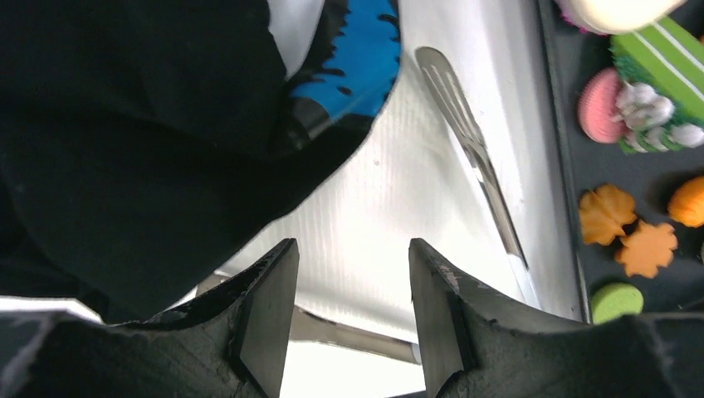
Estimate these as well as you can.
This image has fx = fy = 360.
What's the camera depth reading for the spot at (349, 62)? A rough figure will do. Reply in plain English. -> Approximately 0.12 metres.
Estimate the camera's range to the spot at (414, 40). A rough figure will do. Reply in plain English. -> Roughly 0.18 metres from the viewpoint.
i need the depth for the spot at (340, 254)
A rough figure will do. Reply in plain English. -> Its depth is about 0.22 metres.
the depth at the spot at (338, 375)? A rough figure will do. Reply in plain English. -> Looks like 0.26 metres.
Where along the depth axis is the spot at (686, 242), counting from the camera? A rough figure will do. Reply in plain English. -> Somewhere near 0.27 metres.
Say the depth of the spot at (448, 194). A rough figure will do. Reply in plain English. -> I'd say 0.22 metres.
The spot at (484, 114) closer than 0.4 metres to the lens? Answer yes or no. -> Yes.
